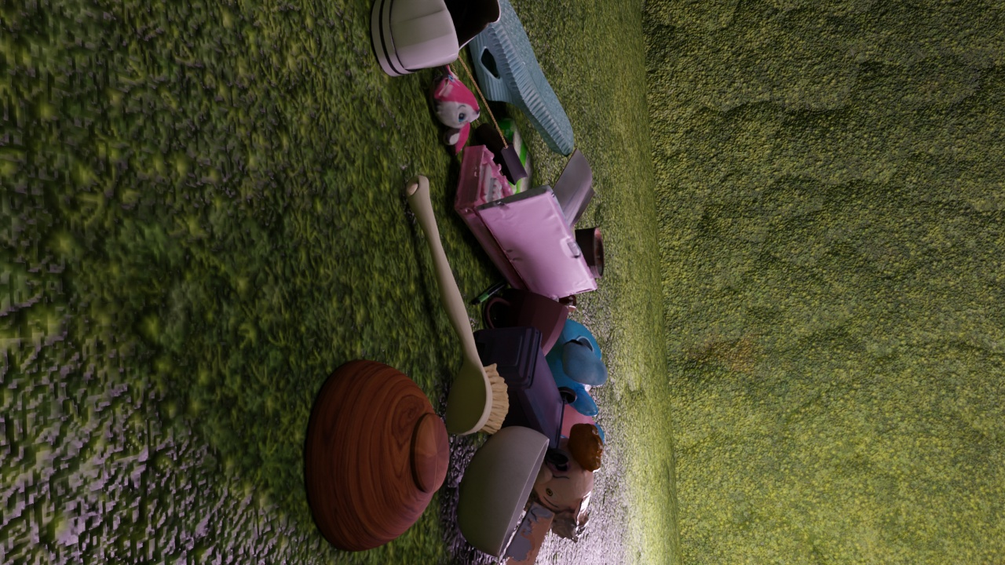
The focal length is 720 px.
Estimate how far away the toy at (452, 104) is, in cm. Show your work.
Edges: (442, 67), (467, 141)
Physical span parallel to the image plane ≈ 8.5 cm
Span in the image = √((467 − 442)² + (141 − 67)²) = 78 px
Depth = focal length × physical span / span in the image = 720 × 8.5 / 78 = 78.5 cm
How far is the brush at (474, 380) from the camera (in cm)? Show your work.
Edges: (425, 176), (469, 434)
Physical span parallel to the image plane ≈ 26.0 cm
Span in the image = √((469 − 425)² + (434 − 176)²) = 262 px
Depth = focal length × physical span / span in the image = 720 × 26.0 / 262 = 71.5 cm
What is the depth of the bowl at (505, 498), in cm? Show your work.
Edges: (524, 426), (475, 547)
Physical span parallel to the image plane ≈ 13.6 cm
Span in the image = √((524 − 475)² + (547 − 426)²) = 131 px
Depth = focal length × physical span / span in the image = 720 × 13.6 / 131 = 74.7 cm
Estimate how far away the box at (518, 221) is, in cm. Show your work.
Edges: (575, 150), (575, 294)
Physical span parallel to the image plane ≈ 17.3 cm
Span in the image = 294 − 150 = 144 px
Depth = focal length × physical span / span in the image = 720 × 17.3 / 144 = 86.5 cm
